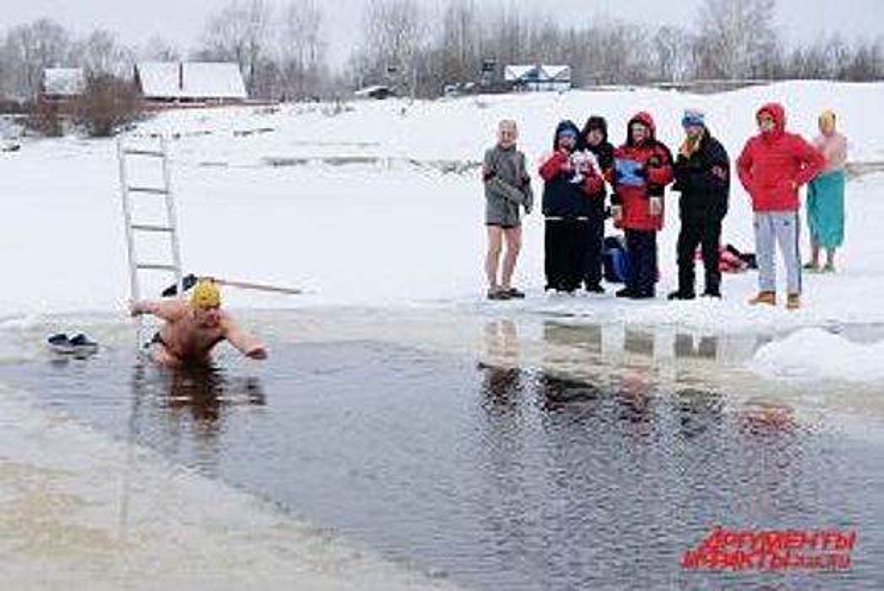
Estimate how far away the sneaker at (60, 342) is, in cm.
1137.1
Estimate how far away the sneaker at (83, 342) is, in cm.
1137.5
